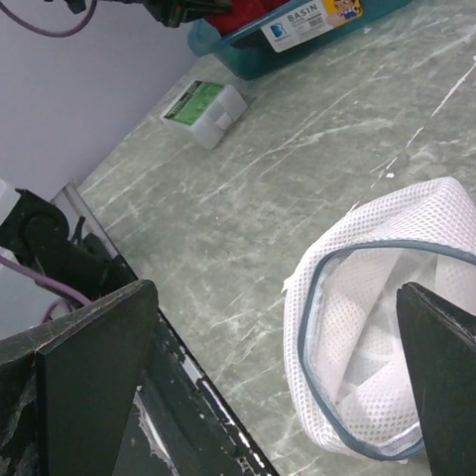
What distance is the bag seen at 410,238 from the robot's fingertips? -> 14.4 cm.
